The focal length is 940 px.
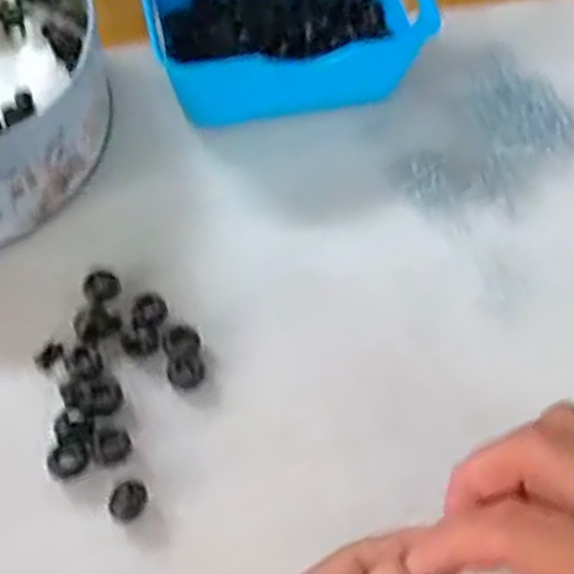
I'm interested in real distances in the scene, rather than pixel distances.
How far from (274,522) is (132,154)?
208 millimetres

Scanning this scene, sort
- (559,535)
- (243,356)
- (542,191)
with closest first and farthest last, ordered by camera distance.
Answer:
(559,535) < (243,356) < (542,191)

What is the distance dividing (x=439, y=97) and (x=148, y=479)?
25.9 cm

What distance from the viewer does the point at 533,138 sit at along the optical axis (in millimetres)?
521

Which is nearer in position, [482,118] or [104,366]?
[104,366]

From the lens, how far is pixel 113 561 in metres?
0.413

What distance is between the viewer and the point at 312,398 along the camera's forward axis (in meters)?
0.453

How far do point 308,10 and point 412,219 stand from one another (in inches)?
5.58

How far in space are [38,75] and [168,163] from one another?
0.105 metres

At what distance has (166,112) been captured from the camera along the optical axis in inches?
20.36

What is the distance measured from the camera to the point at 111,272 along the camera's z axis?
47.1 centimetres

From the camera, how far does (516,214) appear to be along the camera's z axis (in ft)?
1.666

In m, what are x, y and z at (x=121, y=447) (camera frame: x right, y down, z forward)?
(-0.074, 0.071, 0.431)

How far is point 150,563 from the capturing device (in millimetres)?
415

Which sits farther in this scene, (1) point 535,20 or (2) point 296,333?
(1) point 535,20

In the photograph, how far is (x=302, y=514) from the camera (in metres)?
0.428

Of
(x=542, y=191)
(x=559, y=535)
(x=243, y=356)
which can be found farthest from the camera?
(x=542, y=191)

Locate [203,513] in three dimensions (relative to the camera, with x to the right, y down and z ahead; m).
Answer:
(-0.036, 0.098, 0.425)

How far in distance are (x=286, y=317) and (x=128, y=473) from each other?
105 mm

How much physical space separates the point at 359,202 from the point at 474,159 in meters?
0.072

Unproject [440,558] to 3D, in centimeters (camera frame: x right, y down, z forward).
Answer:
(4.8, 8.4, 30.4)

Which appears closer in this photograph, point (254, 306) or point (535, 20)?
point (254, 306)

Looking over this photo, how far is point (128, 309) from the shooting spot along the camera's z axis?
460mm
